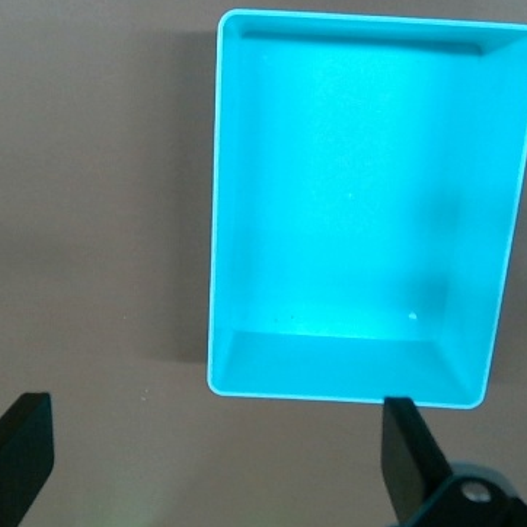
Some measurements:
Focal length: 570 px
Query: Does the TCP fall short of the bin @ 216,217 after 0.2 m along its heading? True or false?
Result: True.
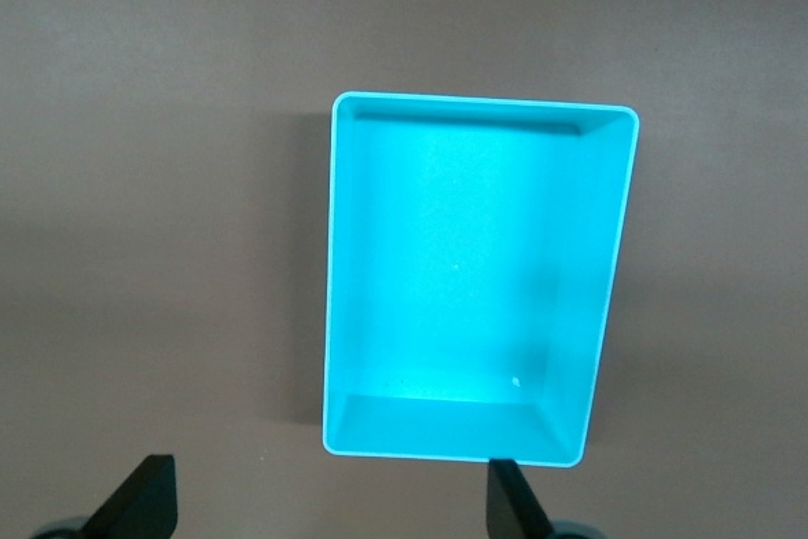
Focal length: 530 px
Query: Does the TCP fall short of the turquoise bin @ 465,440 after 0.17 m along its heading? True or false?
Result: True.
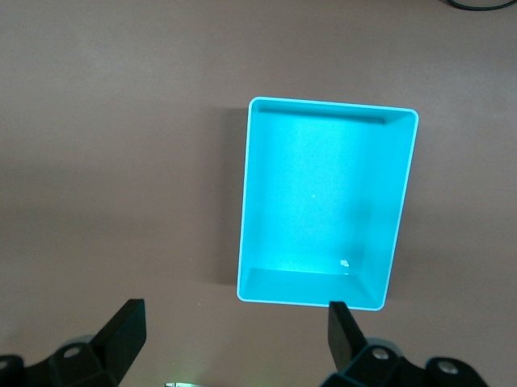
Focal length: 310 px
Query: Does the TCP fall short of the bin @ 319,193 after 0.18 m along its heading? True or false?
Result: True.
